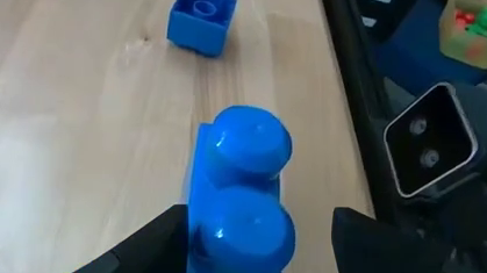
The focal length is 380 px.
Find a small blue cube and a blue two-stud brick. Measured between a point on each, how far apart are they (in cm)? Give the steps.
Small blue cube: pixel (200, 16), depth ≈ 20.6 cm
Blue two-stud brick: pixel (237, 220), depth ≈ 9.9 cm
Difference in the image plane ≈ 9.5 cm
Depth difference = 20.6 − 9.9 = 10.7 cm
Distance = √(difference in the image plane² + depth difference²) = √(9.5² + 10.7²) = 14.3 cm
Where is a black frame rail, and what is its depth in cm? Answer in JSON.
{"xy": [358, 121], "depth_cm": 22.2}
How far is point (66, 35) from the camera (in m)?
0.202
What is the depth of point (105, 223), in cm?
14.9
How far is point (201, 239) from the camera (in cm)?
10.0
